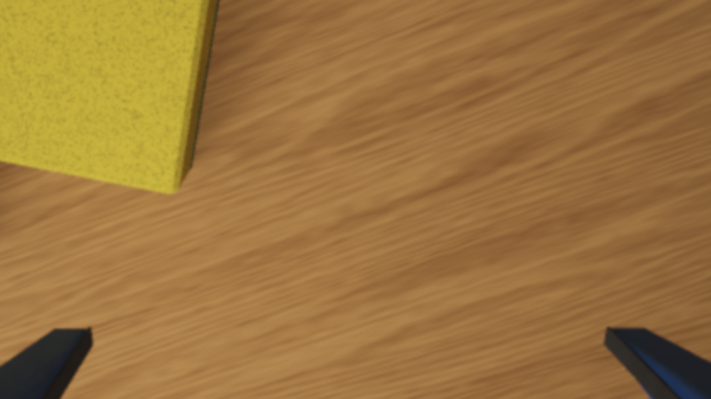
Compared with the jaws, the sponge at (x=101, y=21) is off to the left.
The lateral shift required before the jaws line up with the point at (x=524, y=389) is 0.10 m right.
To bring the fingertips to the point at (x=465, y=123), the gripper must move 0.06 m right, 0.02 m up and 0.13 m forward.
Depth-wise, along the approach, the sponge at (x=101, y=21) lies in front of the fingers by 0.09 m.
